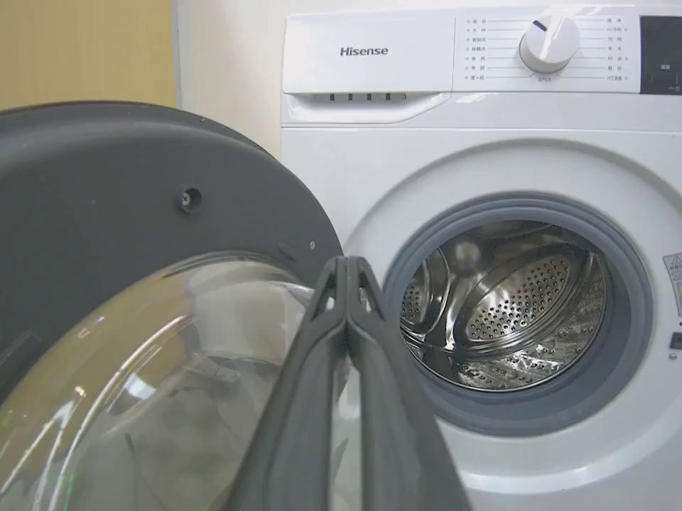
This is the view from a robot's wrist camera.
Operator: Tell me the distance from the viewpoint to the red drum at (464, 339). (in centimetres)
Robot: There isn't a red drum in this view.
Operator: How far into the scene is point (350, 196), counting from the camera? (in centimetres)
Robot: It's about 42.0 centimeters away.
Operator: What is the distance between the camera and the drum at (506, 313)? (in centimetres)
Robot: Maybe 77.1 centimeters.
